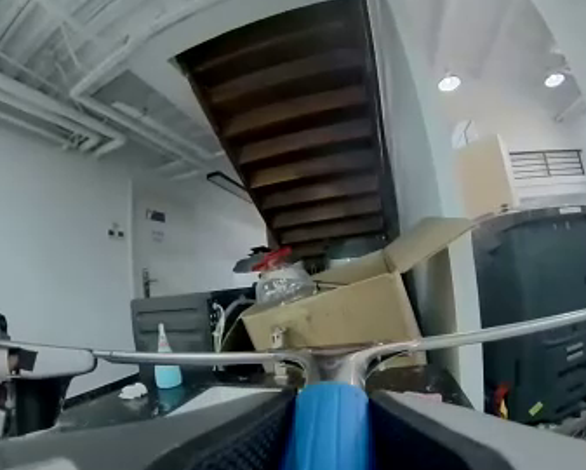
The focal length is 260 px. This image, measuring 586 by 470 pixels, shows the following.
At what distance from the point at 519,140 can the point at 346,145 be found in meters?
4.23

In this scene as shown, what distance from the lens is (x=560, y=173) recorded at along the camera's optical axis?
3.34 m

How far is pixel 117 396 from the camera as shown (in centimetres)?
65.7

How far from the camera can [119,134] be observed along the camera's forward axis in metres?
2.10

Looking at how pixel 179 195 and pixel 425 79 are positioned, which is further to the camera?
pixel 179 195

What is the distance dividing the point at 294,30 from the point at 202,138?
5.331 feet

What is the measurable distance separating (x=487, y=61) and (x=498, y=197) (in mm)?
3336

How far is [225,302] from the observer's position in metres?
1.13

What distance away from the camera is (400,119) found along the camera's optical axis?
149.6 centimetres

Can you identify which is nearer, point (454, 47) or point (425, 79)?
point (425, 79)

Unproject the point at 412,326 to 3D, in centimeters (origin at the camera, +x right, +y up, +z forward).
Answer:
(34.9, -26.6, 68.6)

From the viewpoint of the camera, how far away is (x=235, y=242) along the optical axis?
14.315 feet

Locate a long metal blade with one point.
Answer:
(508, 329)

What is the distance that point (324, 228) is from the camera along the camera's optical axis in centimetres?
277.2

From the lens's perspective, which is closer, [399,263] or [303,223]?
[399,263]

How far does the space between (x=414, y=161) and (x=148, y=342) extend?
1628mm

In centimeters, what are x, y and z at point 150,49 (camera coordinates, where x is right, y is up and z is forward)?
(-91.1, 115.4, 142.4)

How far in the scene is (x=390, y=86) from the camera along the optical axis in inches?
64.39
